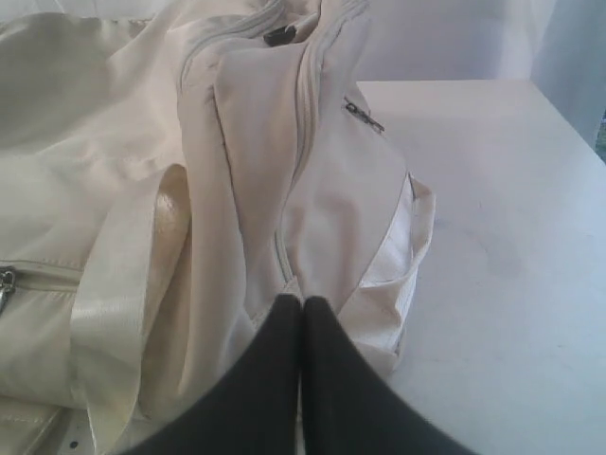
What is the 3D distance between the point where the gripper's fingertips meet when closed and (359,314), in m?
0.196

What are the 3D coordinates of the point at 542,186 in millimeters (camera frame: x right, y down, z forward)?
(237, -22, 465)

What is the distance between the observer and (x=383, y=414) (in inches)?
2.74

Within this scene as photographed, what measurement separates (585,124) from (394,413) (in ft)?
2.852

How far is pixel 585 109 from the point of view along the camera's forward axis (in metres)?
0.771

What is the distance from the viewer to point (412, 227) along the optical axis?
0.391 m

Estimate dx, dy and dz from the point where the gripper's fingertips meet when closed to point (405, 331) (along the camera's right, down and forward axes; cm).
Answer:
(7.2, 5.2, 20.2)

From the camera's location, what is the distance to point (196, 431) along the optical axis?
0.205 ft

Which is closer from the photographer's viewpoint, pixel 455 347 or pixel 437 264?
pixel 455 347

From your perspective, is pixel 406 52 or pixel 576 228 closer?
pixel 576 228

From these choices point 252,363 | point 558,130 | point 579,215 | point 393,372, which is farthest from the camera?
point 558,130

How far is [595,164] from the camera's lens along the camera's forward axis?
1.628 ft

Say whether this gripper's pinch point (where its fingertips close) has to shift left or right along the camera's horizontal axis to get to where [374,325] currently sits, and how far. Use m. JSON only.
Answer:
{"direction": "right", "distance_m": 0.048}

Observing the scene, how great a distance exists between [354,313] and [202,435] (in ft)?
0.834

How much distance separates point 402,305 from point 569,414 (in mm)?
111

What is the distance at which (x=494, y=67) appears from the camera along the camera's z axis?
77.1 cm

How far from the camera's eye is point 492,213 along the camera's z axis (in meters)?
0.430

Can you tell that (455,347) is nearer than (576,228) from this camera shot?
Yes

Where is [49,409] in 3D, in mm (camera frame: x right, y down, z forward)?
(-142, 113, 266)

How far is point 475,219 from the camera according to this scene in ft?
1.386

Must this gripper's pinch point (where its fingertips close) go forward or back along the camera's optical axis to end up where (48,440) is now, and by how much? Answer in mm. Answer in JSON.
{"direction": "forward", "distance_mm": 139}

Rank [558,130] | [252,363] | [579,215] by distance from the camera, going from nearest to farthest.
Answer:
[252,363] < [579,215] < [558,130]

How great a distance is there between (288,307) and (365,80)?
0.730 metres

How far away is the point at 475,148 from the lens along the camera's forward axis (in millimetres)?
531

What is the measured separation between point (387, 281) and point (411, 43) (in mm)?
541

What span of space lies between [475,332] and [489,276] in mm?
60

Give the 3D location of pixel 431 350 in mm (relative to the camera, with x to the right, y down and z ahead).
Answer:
(85, 93, 308)
